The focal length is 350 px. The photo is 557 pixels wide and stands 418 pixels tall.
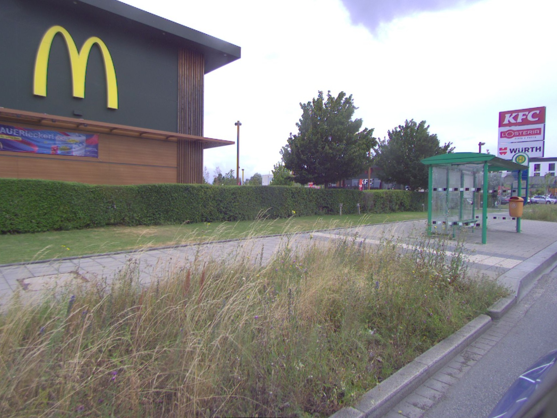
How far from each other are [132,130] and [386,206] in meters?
16.1

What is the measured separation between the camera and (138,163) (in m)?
16.8

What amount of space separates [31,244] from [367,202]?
17.2 metres

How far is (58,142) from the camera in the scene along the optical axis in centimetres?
1427

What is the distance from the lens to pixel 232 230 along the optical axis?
10.5m

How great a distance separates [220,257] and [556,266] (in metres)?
7.47

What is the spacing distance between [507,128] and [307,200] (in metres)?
83.4

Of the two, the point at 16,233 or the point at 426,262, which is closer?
the point at 426,262

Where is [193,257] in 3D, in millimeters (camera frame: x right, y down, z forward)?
(-1658, 909, 6608)

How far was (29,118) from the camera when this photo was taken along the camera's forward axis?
13511mm

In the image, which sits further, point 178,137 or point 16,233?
point 178,137

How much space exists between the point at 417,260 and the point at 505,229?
9.79 m

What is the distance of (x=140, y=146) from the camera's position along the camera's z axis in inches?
665

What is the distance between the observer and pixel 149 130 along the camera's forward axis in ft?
53.0

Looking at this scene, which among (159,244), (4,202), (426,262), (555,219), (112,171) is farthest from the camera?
(555,219)

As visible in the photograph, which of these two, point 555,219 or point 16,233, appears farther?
point 555,219

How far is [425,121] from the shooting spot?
2545 centimetres

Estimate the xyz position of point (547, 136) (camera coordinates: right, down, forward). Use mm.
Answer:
(56616, -14782, 77272)

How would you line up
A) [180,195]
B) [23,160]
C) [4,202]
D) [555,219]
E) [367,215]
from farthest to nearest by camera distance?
[555,219]
[367,215]
[23,160]
[180,195]
[4,202]

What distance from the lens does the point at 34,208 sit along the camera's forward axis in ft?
29.0

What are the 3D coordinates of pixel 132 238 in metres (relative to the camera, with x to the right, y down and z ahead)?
(-3.62, 0.71, 8.31)

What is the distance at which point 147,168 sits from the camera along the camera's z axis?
17.2 metres

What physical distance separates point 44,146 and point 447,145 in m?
24.5
